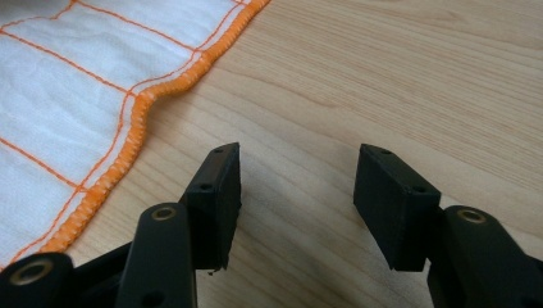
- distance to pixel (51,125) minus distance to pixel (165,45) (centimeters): -2.3
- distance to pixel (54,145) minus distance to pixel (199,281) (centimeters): 2.5
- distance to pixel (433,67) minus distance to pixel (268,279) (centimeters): 4.5
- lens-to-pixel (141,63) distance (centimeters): 14.4
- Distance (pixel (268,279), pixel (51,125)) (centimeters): 12.0
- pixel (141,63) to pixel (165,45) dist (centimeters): 1.7
